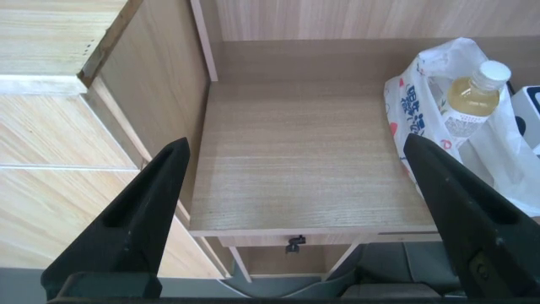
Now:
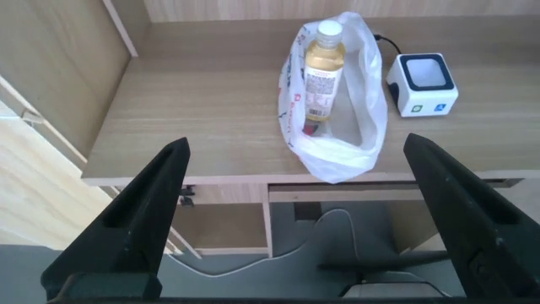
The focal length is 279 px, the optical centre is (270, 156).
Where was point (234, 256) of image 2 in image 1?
[285, 279]
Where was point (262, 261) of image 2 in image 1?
[314, 285]
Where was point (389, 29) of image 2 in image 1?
hidden
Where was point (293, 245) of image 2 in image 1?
[345, 267]
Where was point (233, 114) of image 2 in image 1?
[341, 152]
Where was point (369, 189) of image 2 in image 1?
hidden
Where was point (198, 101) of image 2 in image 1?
[298, 136]
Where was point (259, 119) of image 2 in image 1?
[372, 158]
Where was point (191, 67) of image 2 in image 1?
[279, 94]
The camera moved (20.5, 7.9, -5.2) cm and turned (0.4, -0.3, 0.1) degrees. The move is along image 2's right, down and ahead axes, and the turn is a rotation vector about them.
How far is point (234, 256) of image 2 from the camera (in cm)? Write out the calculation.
In image 1: (285, 279)
Lens distortion: small
With the camera's turn undone = (285, 279) rotated by (-0.4, 0.3, -0.1) degrees = (287, 281)
Disparity in x = 287 - 234 = 53 px
Pixels from centre = 287 - 270 = 17 px
Depth = (focal length × move right - pixels from centre × move ahead) / disparity = (279 × 20.5 - 17 × (-5.2)) / 53 = (5719.5 - (-88.4)) / 53 = 5807.9 / 53 = 109.6 cm
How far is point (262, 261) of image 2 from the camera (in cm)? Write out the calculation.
In image 1: (314, 285)
Lens distortion: small
With the camera's turn undone = (314, 285) rotated by (-0.4, 0.3, -0.1) degrees = (316, 287)
Disparity in x = 316 - 262 = 54 px
Pixels from centre = 316 - 270 = 46 px
Depth = (focal length × move right - pixels from centre × move ahead) / disparity = (279 × 20.5 - 46 × (-5.2)) / 54 = (5719.5 - (-239.2)) / 54 = 5958.7 / 54 = 110.3 cm
